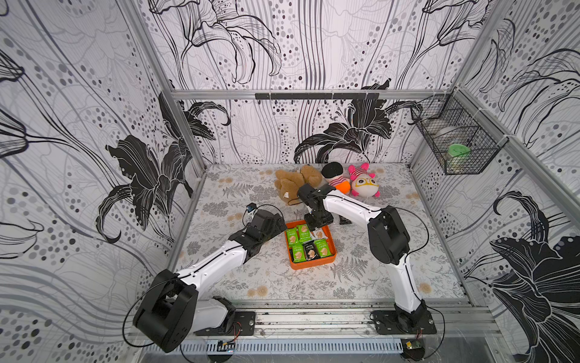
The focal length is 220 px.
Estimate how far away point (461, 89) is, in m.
0.89
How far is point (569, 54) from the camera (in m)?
0.55
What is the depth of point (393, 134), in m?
1.13
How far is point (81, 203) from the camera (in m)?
0.57
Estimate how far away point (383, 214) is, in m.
0.58
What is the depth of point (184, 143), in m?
1.09
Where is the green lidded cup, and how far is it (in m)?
(456, 162), 0.833 m
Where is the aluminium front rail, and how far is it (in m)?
(309, 317), 0.768 m
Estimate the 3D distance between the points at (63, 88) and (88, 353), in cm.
69.0
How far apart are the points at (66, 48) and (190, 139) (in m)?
0.59
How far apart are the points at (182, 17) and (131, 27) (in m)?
0.17
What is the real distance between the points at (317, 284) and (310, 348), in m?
0.20
